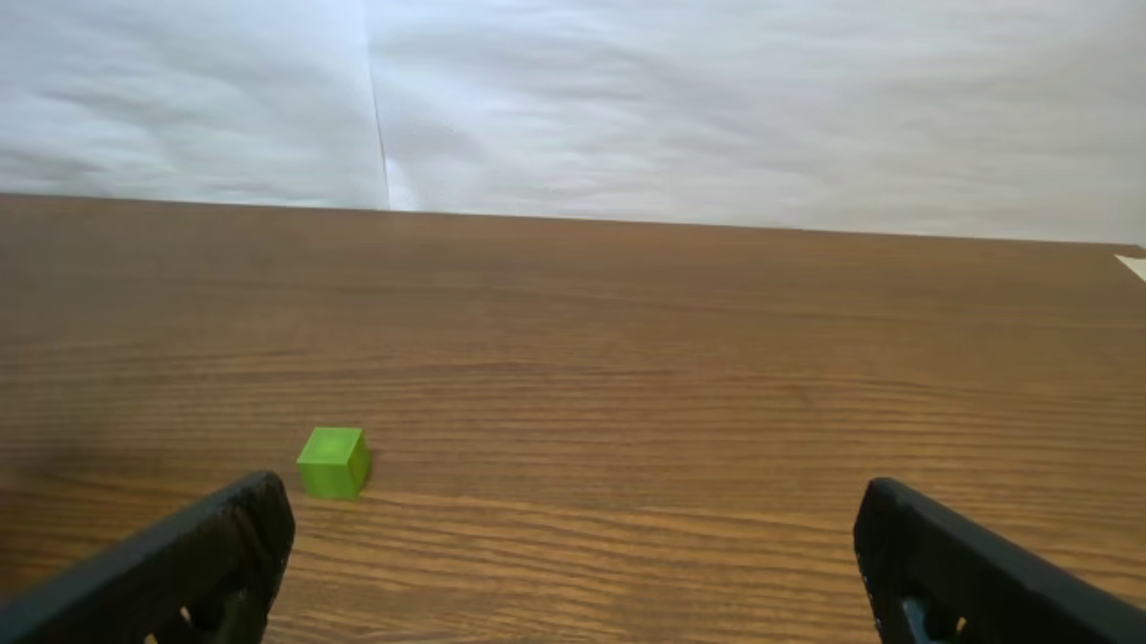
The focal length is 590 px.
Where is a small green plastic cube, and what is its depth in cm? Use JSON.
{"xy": [335, 457], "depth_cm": 30.0}
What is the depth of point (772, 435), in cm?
36.0
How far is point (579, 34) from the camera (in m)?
0.545
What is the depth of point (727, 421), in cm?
37.0
